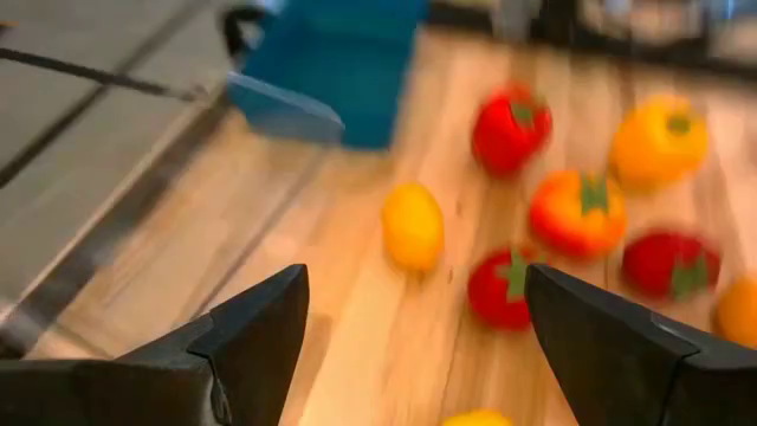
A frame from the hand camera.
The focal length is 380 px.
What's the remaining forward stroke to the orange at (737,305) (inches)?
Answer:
6.7 in
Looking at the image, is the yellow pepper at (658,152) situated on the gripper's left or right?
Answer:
right
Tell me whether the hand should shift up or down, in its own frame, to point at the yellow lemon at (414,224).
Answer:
down
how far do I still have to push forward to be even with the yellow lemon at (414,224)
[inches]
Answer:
8.2 in
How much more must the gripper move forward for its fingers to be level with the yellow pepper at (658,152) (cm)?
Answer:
26.9 cm
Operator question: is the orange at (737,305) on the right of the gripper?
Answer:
yes
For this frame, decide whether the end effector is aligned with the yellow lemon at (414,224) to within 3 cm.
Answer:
no
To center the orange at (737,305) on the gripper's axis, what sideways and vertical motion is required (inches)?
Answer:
right 10.9 in / down 4.6 in
